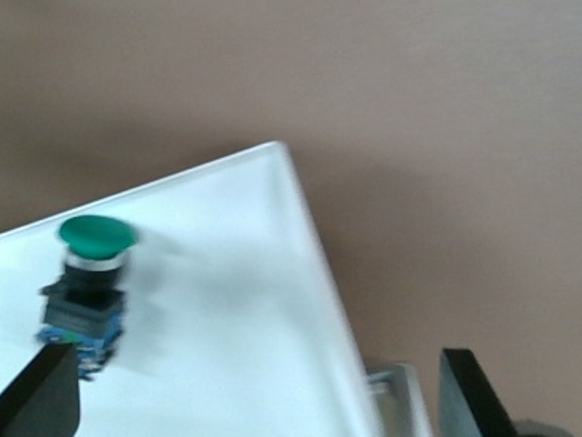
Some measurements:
[request] Checking alignment with the green button: does the arm go left or right? Tell me briefly.
[reply] Left, no doubt.
[request] Question for the scene: gripper goes 300mm ahead in its facing direction — is the green button still beyond it? Yes or no?
[reply] no
